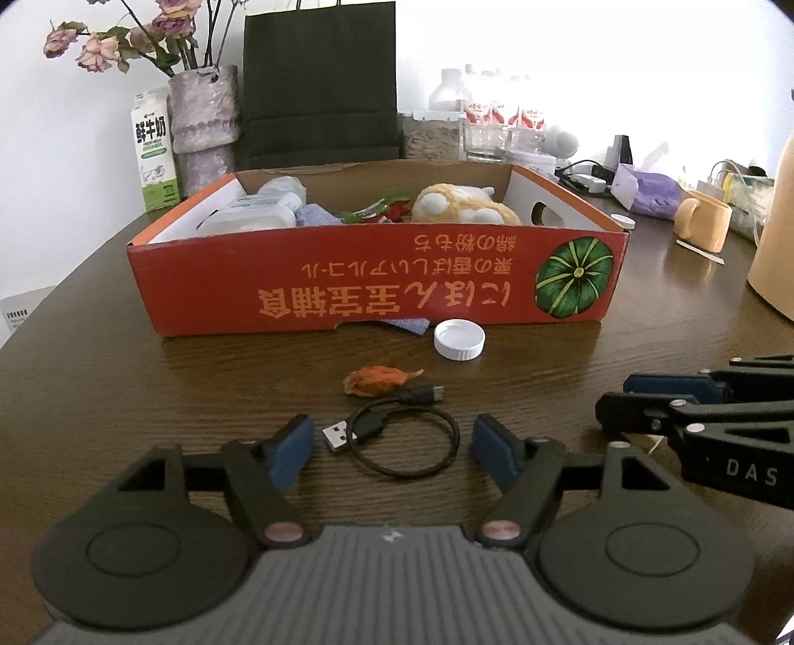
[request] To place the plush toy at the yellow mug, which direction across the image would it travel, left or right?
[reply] right
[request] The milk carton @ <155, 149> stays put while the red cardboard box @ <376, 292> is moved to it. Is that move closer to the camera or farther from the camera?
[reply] farther
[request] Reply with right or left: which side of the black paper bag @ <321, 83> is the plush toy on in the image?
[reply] right
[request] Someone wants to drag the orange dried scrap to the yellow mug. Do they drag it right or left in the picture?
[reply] right
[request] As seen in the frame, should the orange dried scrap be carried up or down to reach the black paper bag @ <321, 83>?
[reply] up
